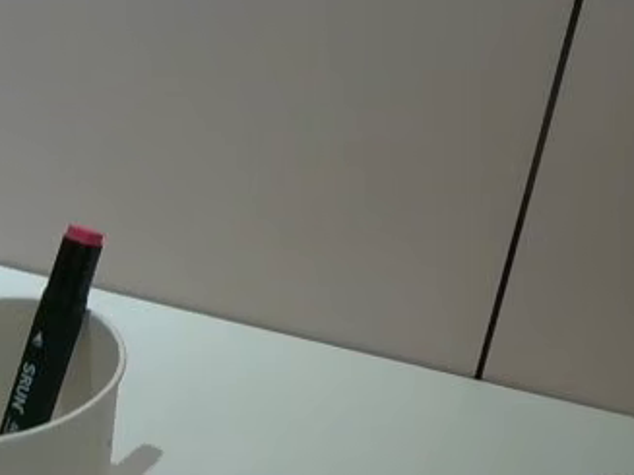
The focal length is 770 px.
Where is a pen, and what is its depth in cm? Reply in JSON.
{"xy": [49, 330], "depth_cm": 30.6}
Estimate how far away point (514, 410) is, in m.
0.50
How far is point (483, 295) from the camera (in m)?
0.49
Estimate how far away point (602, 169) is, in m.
0.43
